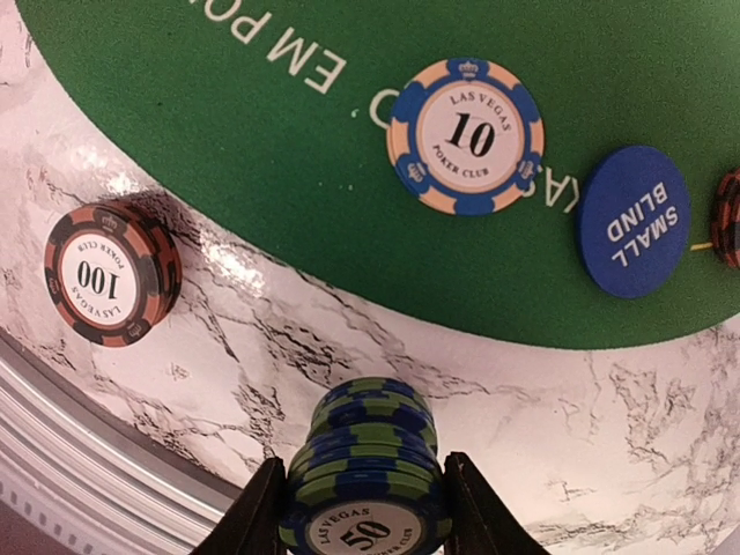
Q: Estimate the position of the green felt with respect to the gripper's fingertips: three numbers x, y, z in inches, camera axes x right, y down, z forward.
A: (-0.9, -3.2, 0.1)
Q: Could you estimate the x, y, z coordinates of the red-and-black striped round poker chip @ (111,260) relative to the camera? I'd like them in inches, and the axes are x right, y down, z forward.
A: (-2.5, -0.1, 3.5)
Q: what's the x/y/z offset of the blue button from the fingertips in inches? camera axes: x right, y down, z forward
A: (3.2, -2.9, 0.2)
